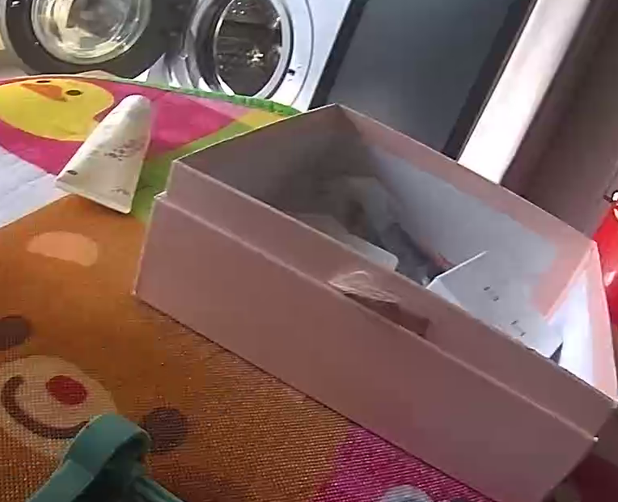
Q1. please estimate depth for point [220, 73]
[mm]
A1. Roughly 1694 mm.

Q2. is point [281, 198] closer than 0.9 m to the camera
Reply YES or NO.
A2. YES

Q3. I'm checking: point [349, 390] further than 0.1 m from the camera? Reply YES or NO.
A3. YES

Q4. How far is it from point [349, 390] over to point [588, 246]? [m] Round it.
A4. 0.22 m or so.

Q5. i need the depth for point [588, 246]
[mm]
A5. Roughly 368 mm from the viewpoint.

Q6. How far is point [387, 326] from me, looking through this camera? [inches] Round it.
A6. Close to 9 in.

